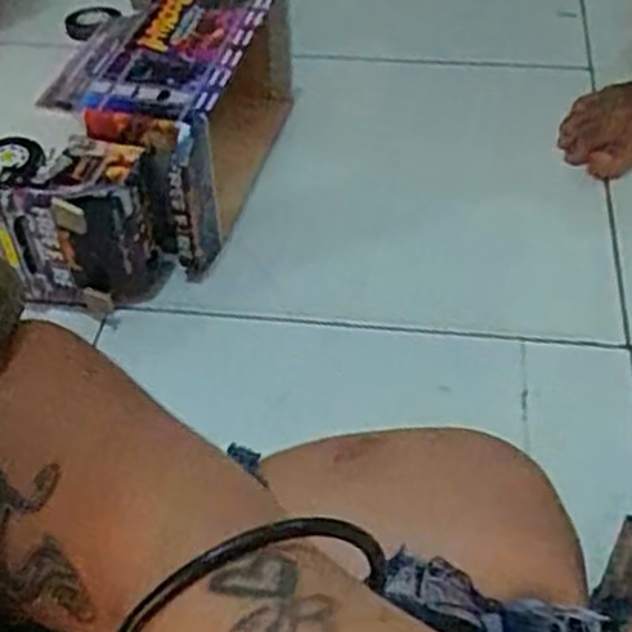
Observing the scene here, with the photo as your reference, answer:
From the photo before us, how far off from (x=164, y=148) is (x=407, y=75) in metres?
0.40

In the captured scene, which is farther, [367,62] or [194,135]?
[367,62]

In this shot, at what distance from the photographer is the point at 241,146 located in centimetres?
83.0

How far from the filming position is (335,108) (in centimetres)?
104.5

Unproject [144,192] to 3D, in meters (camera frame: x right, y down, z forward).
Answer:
(-0.124, -0.089, 0.660)

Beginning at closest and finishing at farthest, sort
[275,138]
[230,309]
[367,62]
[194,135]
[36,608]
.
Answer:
1. [36,608]
2. [194,135]
3. [230,309]
4. [275,138]
5. [367,62]

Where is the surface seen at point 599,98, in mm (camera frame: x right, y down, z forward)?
(264, -202, 864)

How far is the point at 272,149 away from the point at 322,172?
2.01 inches

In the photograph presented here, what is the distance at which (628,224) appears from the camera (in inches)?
32.20

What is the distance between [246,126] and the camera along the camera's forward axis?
82.9cm

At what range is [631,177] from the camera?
0.83 meters

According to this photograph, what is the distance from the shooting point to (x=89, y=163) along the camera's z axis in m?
0.67

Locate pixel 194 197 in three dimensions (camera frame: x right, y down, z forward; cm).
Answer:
(-9.2, -8.9, 68.5)

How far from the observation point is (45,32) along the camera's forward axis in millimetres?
1026

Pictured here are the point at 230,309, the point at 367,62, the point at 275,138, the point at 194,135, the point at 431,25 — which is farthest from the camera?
the point at 431,25

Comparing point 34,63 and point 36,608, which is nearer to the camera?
point 36,608

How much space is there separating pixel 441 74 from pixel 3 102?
19.21 inches

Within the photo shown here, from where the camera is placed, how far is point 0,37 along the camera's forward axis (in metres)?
1.01

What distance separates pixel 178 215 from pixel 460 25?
55.7cm

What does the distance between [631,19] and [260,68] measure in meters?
0.49

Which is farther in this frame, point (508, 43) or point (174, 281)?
point (508, 43)

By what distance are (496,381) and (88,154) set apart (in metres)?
0.35

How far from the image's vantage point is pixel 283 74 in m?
0.88
